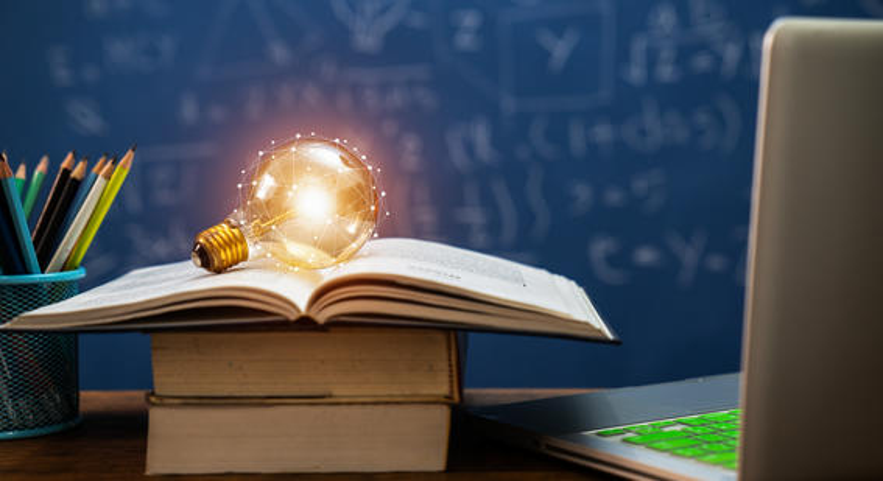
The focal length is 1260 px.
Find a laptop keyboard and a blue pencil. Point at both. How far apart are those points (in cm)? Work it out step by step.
Laptop keyboard: pixel (687, 436), depth ≈ 74.4 cm
Blue pencil: pixel (81, 193), depth ≈ 91.8 cm
Gap across the image ≈ 43.4 cm
Depth gap = 91.8 - 74.4 = 17.4 cm
Total distance = √(gap across the image² + depth gap²) = √(43.4² + 17.4²) = 46.8 cm
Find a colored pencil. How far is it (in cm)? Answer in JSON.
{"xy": [102, 209], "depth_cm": 90.7}
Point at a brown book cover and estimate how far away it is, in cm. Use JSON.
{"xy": [310, 365], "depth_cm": 75.3}
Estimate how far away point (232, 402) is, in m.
0.75
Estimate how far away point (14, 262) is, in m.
0.84
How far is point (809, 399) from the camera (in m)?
0.62
